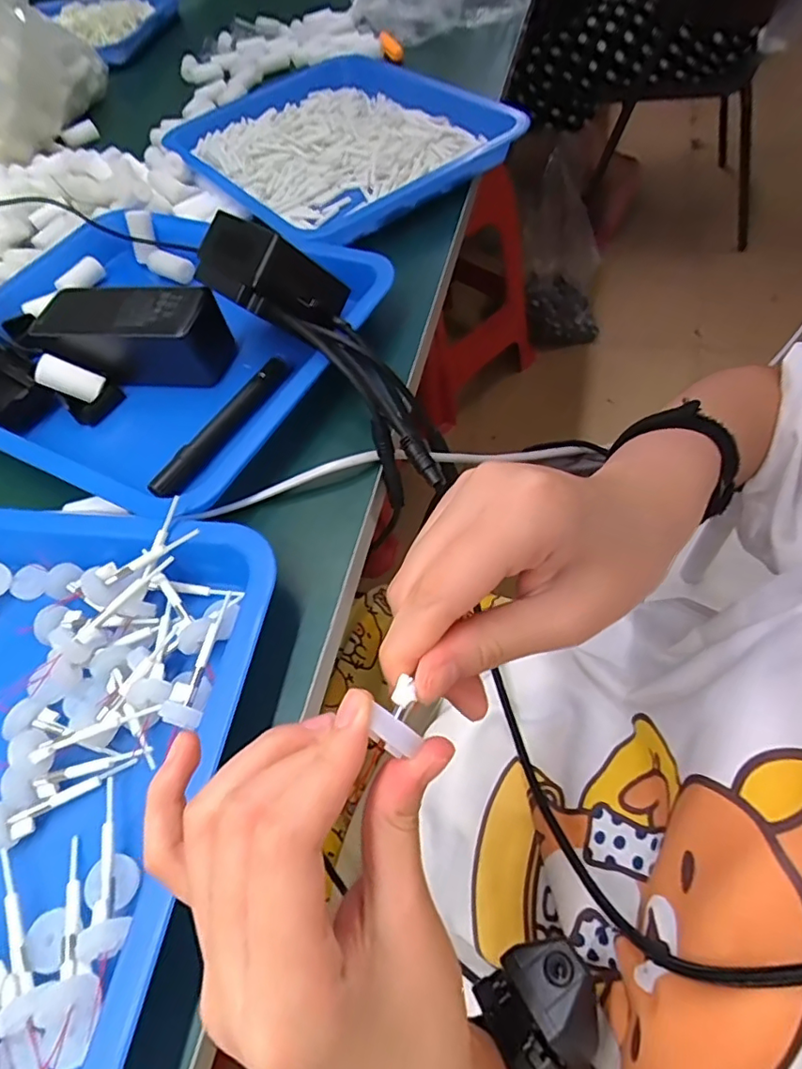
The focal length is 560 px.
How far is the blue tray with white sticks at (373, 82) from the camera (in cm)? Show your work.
Edges: (165, 143), (526, 118)
Actual size ≈ 35.7 cm
Size in the image = √((526 − 165)² + (143 − 118)²) = 362 px
Depth = focal length × actual size ÷ size in the image = 560 × 35.7 ÷ 362 = 55.2 cm
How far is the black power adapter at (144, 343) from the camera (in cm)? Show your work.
Edges: (27, 333), (235, 342)
Actual size ≈ 15.1 cm
Size in the image = √((235 − 27)² + (342 − 333)²) = 208 px
Depth = focal length × actual size ÷ size in the image = 560 × 15.1 ÷ 208 = 40.7 cm
